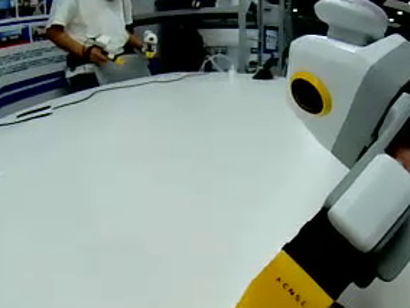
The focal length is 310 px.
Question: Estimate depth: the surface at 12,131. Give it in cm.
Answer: Approximately 70.0 centimeters

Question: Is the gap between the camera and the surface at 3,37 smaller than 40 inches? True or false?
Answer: False

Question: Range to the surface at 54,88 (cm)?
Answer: Approximately 250.6 centimeters

